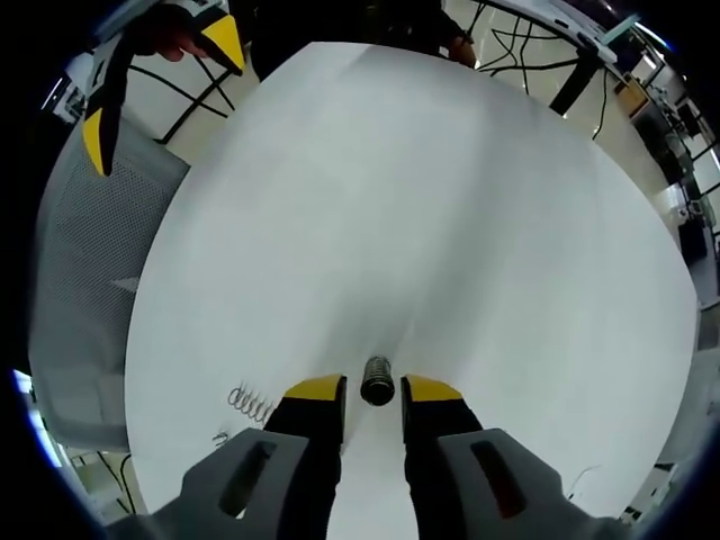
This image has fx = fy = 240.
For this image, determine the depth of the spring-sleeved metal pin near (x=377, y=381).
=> 10.0 cm
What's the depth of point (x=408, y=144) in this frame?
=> 18.4 cm
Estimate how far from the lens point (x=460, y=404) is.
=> 7.6 cm
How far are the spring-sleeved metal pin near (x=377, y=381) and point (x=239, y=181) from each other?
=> 19.8 cm
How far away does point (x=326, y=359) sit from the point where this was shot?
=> 15.4 cm
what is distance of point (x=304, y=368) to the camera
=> 15.3 cm
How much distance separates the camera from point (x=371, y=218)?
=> 17.2 cm
